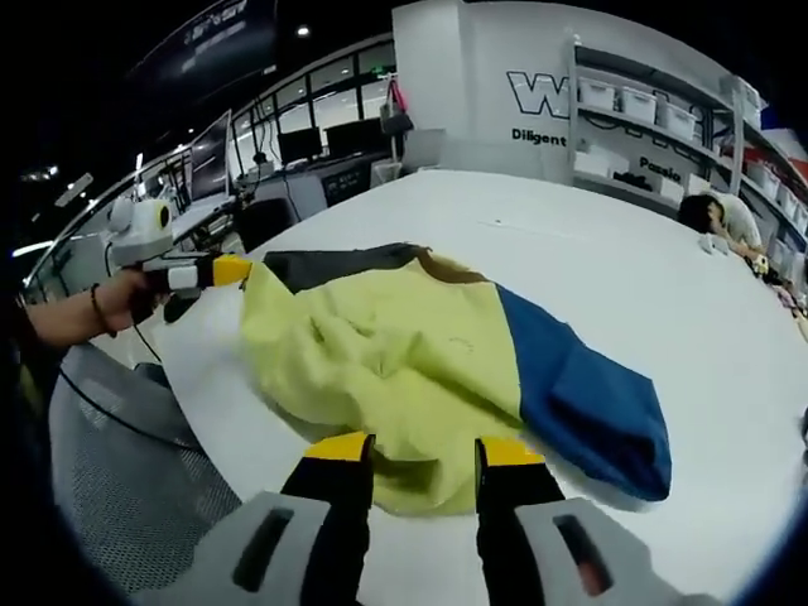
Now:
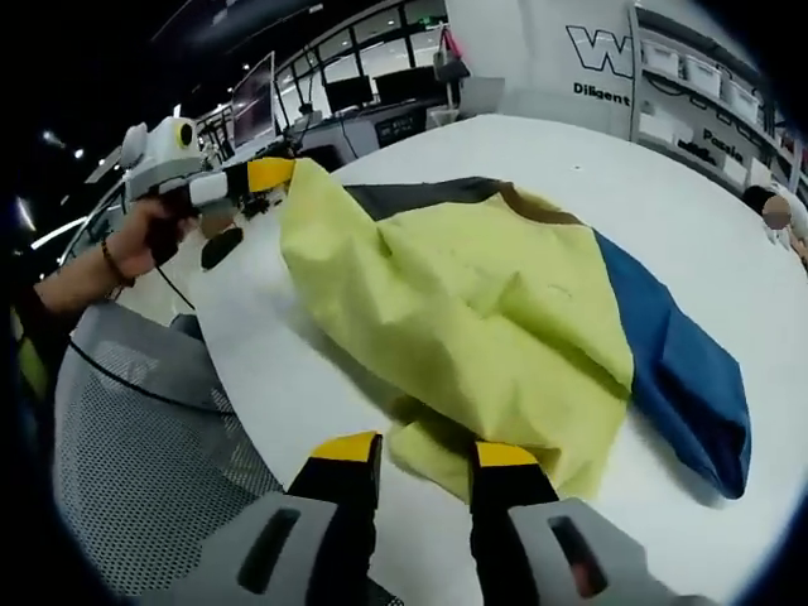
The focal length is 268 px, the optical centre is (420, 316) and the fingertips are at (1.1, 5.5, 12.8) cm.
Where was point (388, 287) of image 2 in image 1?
[314, 348]
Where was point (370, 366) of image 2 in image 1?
[304, 418]
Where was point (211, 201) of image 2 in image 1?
[184, 288]
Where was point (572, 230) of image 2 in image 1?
[478, 287]
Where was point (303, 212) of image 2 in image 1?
[256, 302]
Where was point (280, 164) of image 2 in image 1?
[240, 263]
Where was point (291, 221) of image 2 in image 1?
[247, 310]
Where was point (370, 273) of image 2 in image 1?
[302, 338]
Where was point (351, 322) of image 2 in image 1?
[289, 383]
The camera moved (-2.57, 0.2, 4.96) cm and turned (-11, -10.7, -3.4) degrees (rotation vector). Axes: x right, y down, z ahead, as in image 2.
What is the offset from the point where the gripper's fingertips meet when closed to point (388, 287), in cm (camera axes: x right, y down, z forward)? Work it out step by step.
Match in image 1: (314, 348)
Lens distortion: too large to triangulate
Estimated depth: about 15.5 cm
Right of the camera = (x - centre x) * depth / focal length = (388 - 420) * 15.5 / 268 = -1.9 cm
Down from the camera = (y - centre y) * depth / focal length = (287 - 316) * 15.5 / 268 = -1.7 cm
From the fingertips = (right, down, depth) - fingertips = (-1.9, -1.7, 15.5) - (1.1, 5.5, 12.8) = (-3.0, -7.2, 2.7) cm
Would the fingertips close on that exact spot? no
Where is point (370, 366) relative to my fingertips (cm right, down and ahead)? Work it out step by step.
Match in image 1: (304, 418)
Lens distortion: too large to triangulate
Estimated depth: about 16.1 cm
Right of the camera = (x - centre x) * depth / focal length = (370 - 420) * 16.1 / 268 = -3.0 cm
Down from the camera = (y - centre y) * depth / focal length = (366 - 316) * 16.1 / 268 = 3.0 cm
From the fingertips = (right, down, depth) - fingertips = (-3.0, 3.0, 16.1) - (1.1, 5.5, 12.8) = (-4.1, -2.5, 3.3) cm
Would the fingertips close on that exact spot? no
